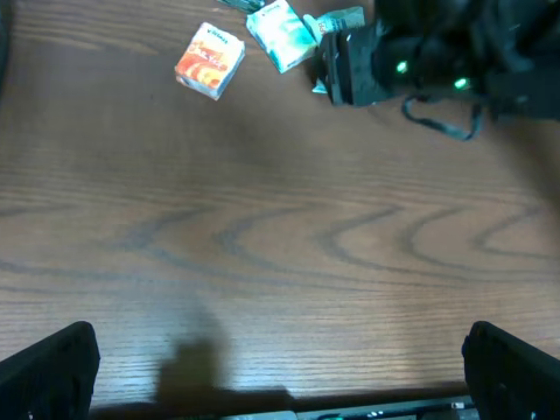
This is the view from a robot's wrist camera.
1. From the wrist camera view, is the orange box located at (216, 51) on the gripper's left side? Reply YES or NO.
YES
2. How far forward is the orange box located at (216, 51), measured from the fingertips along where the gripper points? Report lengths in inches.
15.2 inches
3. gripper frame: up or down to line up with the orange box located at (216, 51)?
up
